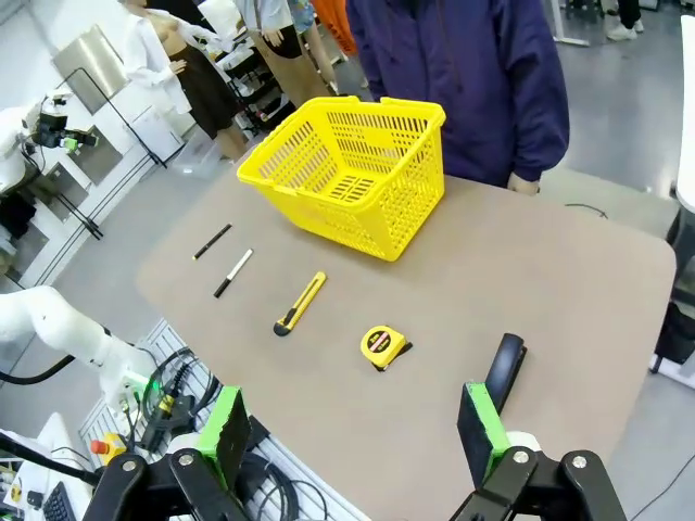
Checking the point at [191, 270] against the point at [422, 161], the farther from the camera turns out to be the point at [191, 270].
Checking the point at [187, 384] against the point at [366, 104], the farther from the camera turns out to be the point at [187, 384].
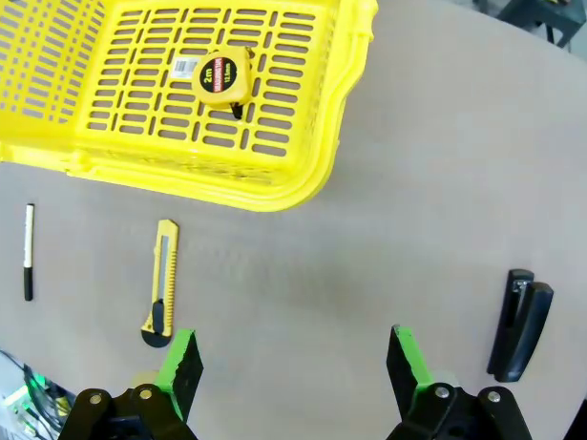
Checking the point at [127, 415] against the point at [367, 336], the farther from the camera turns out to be the point at [367, 336].
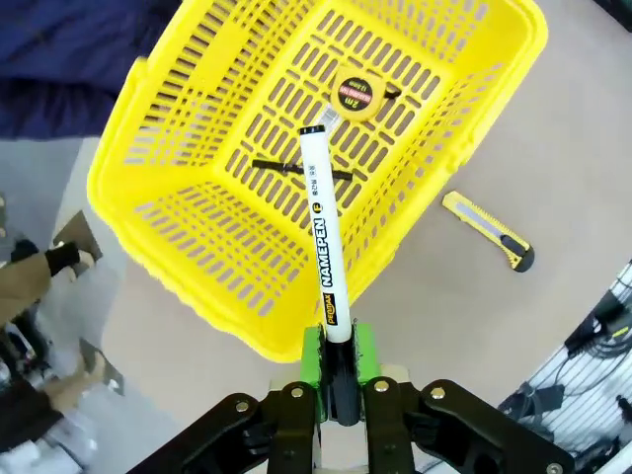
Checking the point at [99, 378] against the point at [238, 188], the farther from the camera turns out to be the point at [99, 378].
